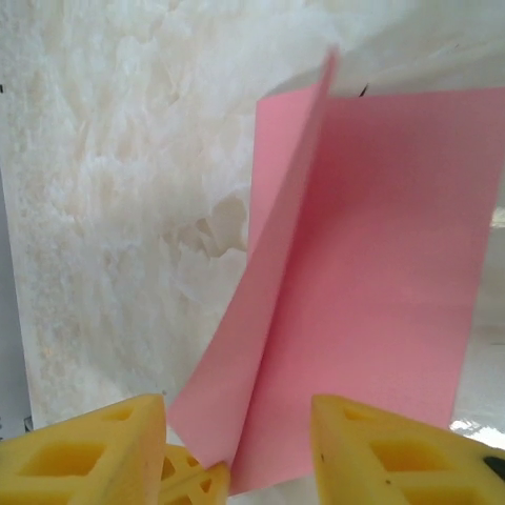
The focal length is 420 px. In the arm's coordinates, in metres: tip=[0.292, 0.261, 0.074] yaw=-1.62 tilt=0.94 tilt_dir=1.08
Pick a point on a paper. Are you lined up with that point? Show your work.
Paper: pixel (351, 305)
Spot straight below the gripper: (392, 352)
Offset right in the picture ≈ -0.016 m
Offset up in the picture ≈ 0.013 m
Picture right, in the arm's axes = (cos(yaw), sin(yaw)) = (cos(-1.62), sin(-1.62)) = (-0.049, -0.999)
Picture up, in the arm's axes = (-sin(yaw), cos(yaw)) = (0.999, -0.049)
Move = offset right * picture right + offset up * picture up = -0.016 * (-0.049, -0.999) + 0.013 * (0.999, -0.049) = (0.014, 0.015) m
Target = tip + move = (0.292, 0.261) + (0.014, 0.015) = (0.306, 0.276) m
Distance to move = sqrt(0.014^2 + 0.015^2) = 0.021 m
Lined up (within 0.02 m)? 0.021 >= 0.02, so no
